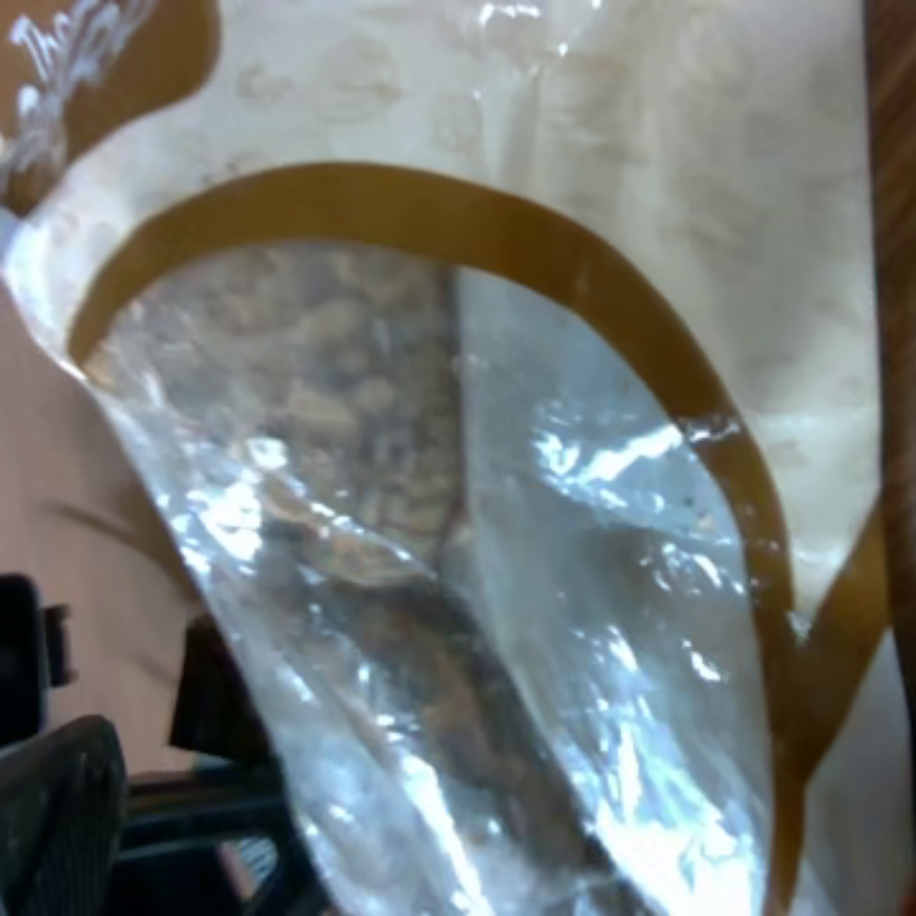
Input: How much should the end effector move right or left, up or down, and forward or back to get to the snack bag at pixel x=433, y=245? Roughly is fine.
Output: left: 1 cm; up: 6 cm; forward: 1 cm
